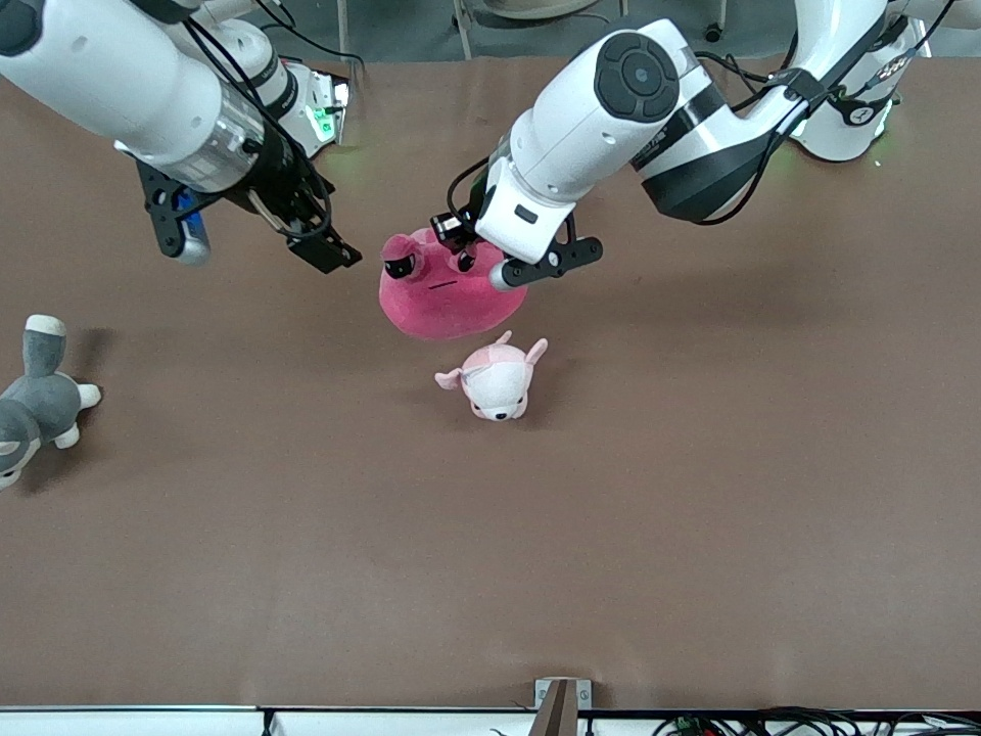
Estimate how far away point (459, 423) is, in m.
1.11
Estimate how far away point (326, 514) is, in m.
1.06
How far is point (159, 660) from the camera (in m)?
0.99
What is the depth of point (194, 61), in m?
0.49
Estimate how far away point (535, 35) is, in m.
2.46
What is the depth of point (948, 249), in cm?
121.2
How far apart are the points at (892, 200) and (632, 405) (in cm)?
63.4
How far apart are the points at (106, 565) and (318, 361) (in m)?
0.44
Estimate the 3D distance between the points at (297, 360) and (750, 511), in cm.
79.0
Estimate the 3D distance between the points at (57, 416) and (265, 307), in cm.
35.5
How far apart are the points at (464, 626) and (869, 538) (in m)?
0.63
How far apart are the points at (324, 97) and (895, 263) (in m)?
1.12
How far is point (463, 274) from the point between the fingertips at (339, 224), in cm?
15.0
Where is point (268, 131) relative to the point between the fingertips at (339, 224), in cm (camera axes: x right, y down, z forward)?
-0.9, -4.4, -15.7
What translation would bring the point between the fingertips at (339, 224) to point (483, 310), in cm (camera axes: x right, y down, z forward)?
14.0, 8.1, 13.1
